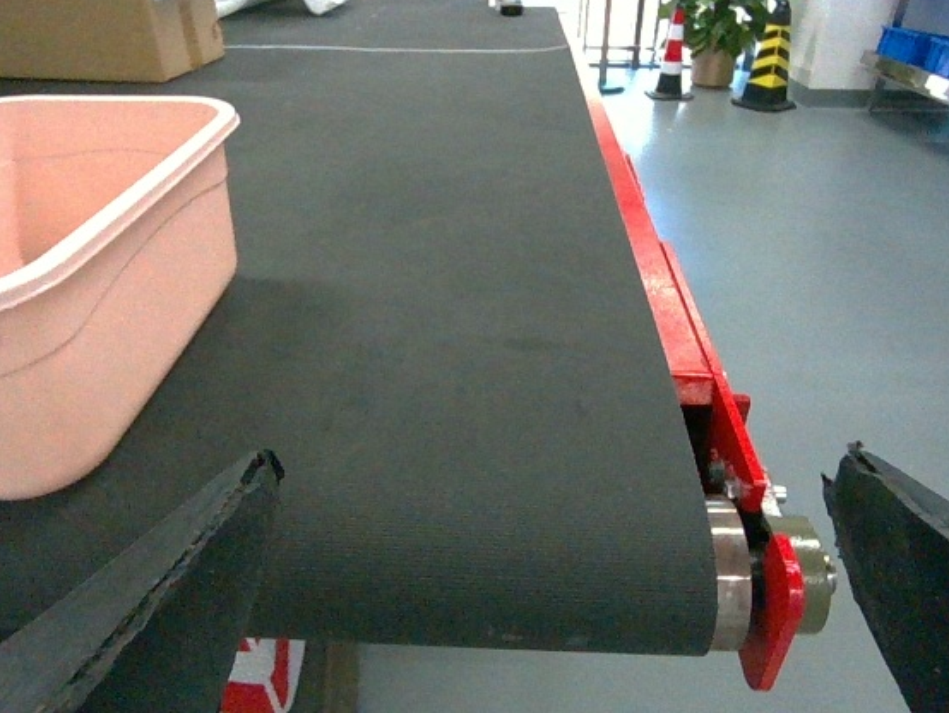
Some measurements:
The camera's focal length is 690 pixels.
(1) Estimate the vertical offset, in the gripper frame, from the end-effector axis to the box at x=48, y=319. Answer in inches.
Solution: down by 3.8
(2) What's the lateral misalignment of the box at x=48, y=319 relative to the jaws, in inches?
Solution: left by 8.9
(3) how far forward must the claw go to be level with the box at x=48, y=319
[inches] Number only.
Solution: 8.1
